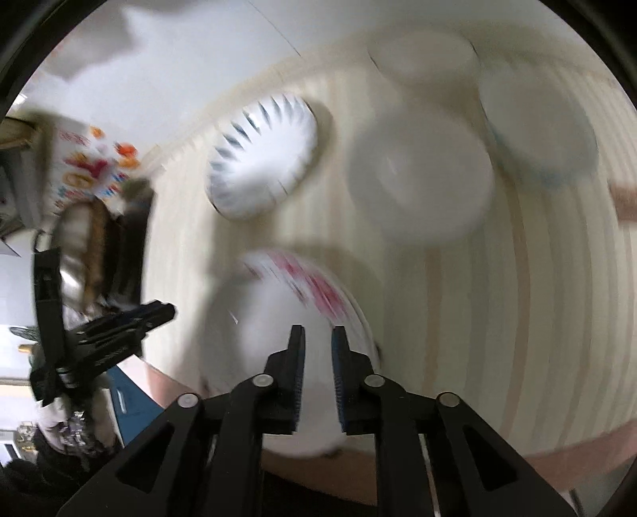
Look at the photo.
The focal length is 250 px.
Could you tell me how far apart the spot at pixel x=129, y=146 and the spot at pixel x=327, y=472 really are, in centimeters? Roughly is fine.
67

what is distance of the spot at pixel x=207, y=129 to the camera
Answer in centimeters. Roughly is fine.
36

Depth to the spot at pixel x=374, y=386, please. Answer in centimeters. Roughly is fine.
7

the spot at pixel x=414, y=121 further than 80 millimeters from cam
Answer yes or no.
Yes.

